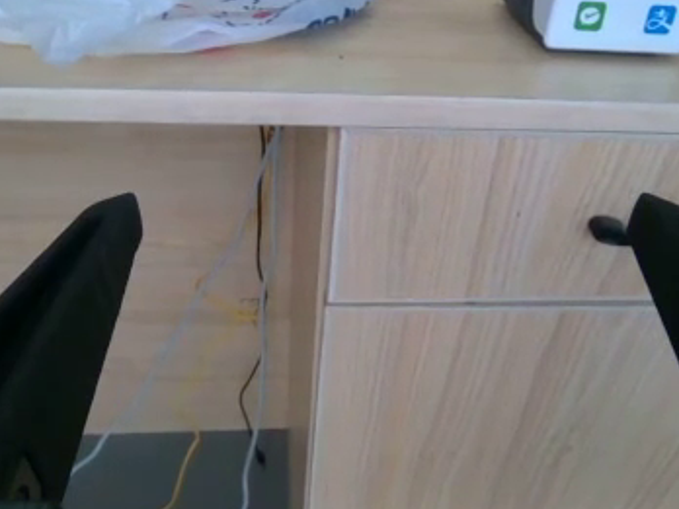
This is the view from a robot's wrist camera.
Prompt: Depth of pixel 668,114 from the viewer?
Response: The estimated depth of pixel 668,114 from the camera is 35.2 centimeters.

Prompt: How much distance separates the camera from pixel 63,84?
Response: The z-distance from the camera to pixel 63,84 is 32.6 centimeters.

Prompt: Measured from the camera, is pixel 125,437 farther than pixel 184,221? Return a boolean.
Response: true

Prompt: Which is nearer to us in this shot, pixel 582,250 or pixel 159,414?
Response: Of pixel 582,250 and pixel 159,414, the camera is closer to pixel 582,250.

